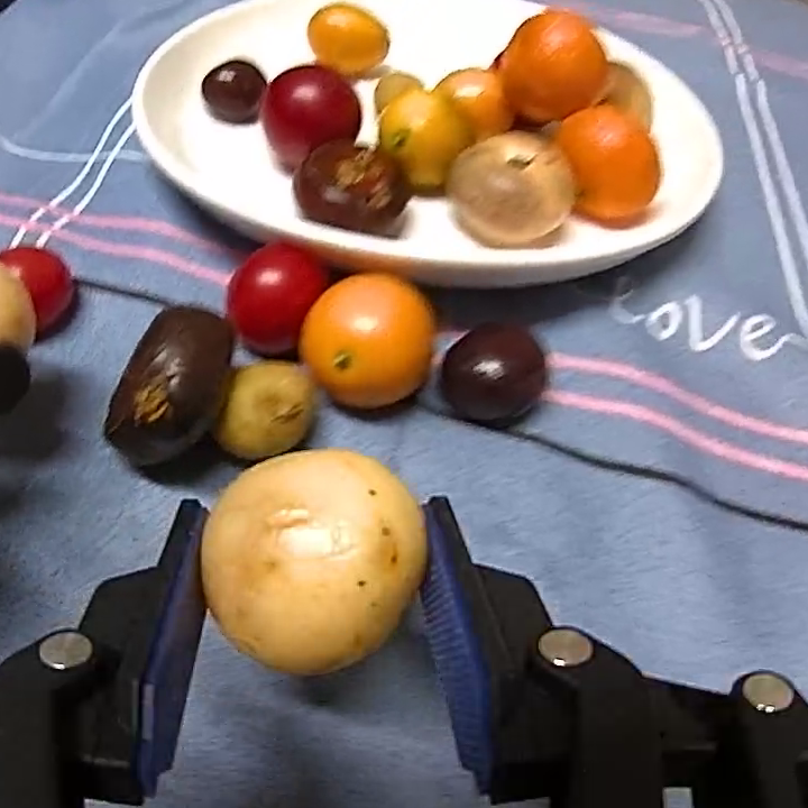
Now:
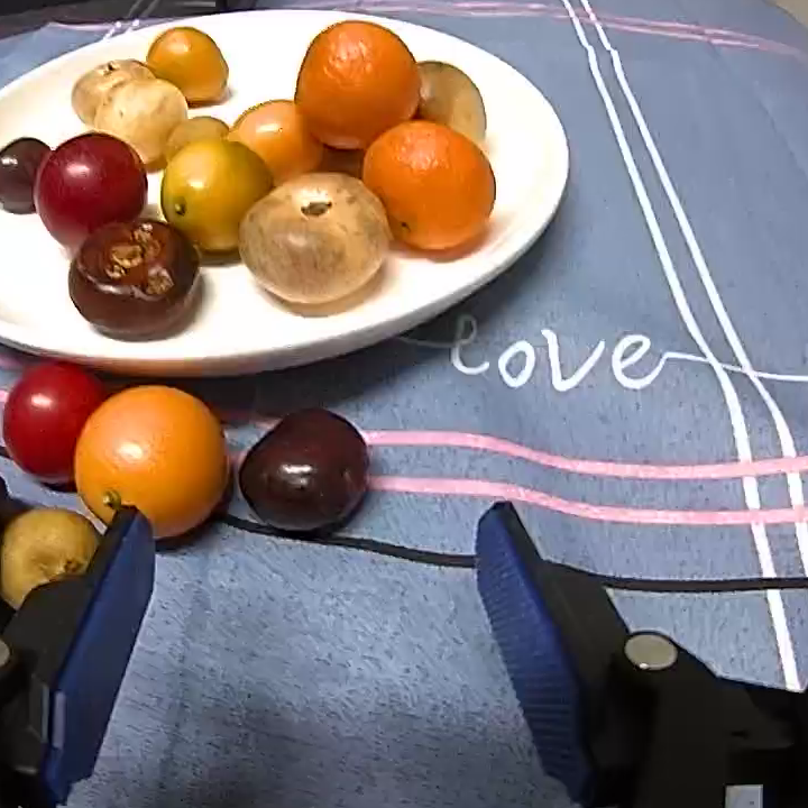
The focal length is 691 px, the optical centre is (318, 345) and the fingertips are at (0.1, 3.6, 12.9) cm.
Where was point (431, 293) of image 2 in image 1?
[615, 243]
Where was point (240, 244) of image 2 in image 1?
[449, 180]
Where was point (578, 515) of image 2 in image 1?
[705, 448]
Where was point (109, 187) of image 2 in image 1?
[334, 112]
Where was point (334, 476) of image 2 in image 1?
[521, 378]
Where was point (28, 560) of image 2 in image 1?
[257, 400]
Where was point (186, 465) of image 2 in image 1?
[408, 342]
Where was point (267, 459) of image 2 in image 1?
[467, 355]
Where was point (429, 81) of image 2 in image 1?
[613, 76]
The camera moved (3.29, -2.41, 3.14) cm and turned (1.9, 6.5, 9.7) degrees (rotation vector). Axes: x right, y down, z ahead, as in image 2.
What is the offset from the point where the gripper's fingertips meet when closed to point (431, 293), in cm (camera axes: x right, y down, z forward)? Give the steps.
In image 1: (615, 243)
Lens distortion: too large to triangulate
Estimated depth ≈ 17.6 cm
Right of the camera = (x - centre x) · depth / focal length = (431 - 318) · 17.6 / 691 = 2.9 cm
Down from the camera = (y - centre y) · depth / focal length = (293 - 345) · 17.6 / 691 = -1.3 cm
From the fingertips = (right, down, depth) - fingertips = (2.9, -1.3, 17.6) - (0.1, 3.6, 12.9) = (2.8, -4.9, 4.7) cm
Between the fingers? no
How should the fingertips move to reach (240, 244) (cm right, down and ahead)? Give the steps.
In image 1: (449, 180)
Lens distortion: small
Corrected for the turn = (449, 180) rotated by (-1.9, -6.5, -9.7) degrees = (342, 193)
Shift in x = 342 - 240 = 102 px
Pixels from centre = 342 - 318 = 24 px
Depth = (focal length · move right - pixels from centre · move ahead) / shift = (691 · 3.29 - 24 · 3.14) / 102 = (2273.39 - 75.36) / 102 = 2198.03 / 102 = 21.5 cm
Right of the camera = (x - centre x) · depth / focal length = (240 - 318) · 21.5 / 691 = -2.4 cm
Down from the camera = (y - centre y) · depth / focal length = (244 - 345) · 21.5 / 691 = -3.1 cm
From the fingertips = (right, down, depth) - fingertips = (-2.4, -3.1, 21.5) - (0.1, 3.6, 12.9) = (-2.5, -6.7, 8.6) cm
Between the fingers? no
